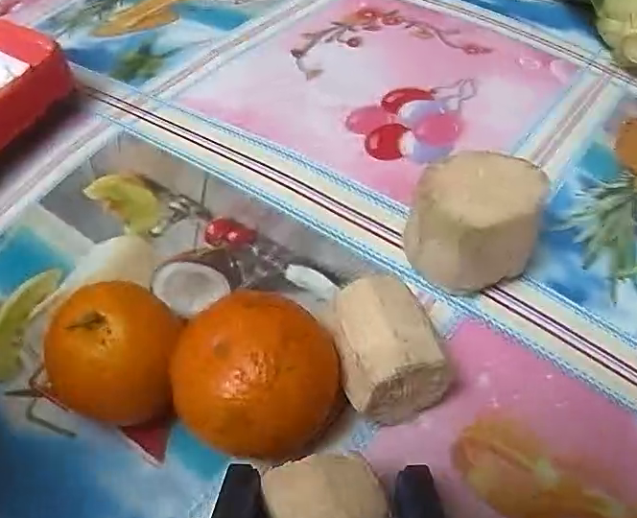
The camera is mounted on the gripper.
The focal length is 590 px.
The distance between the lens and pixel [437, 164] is 0.15 meters.
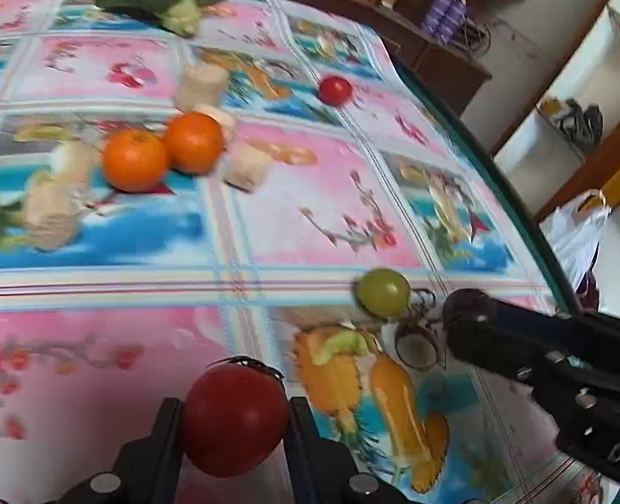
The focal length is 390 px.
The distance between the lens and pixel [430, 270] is 0.25 meters.
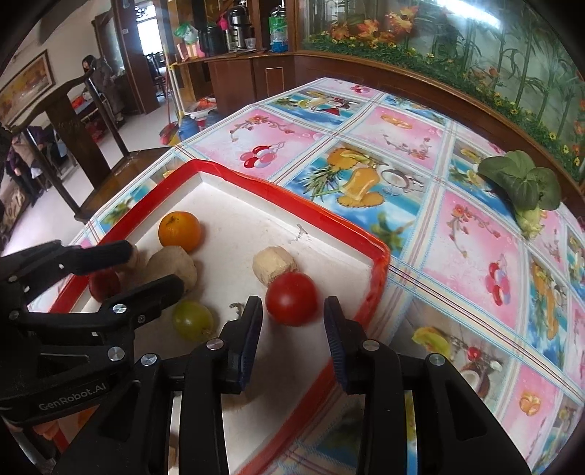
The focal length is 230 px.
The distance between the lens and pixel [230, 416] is 0.10 meters.
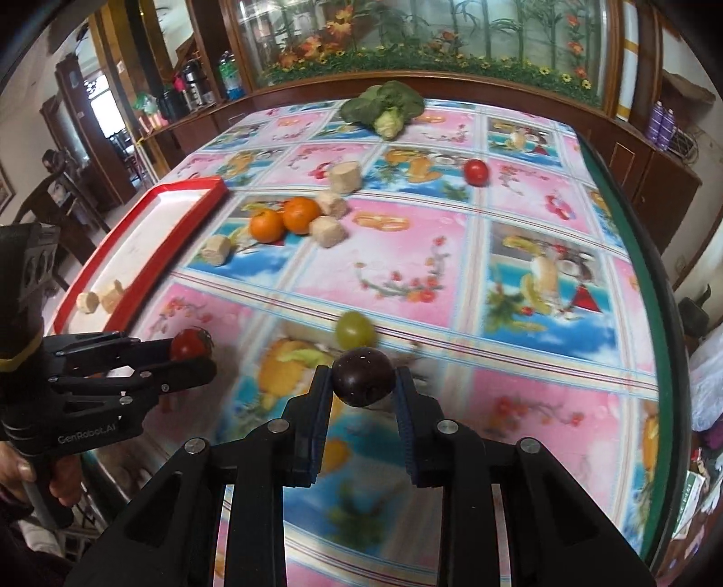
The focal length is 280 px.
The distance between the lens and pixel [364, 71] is 0.93 meters.
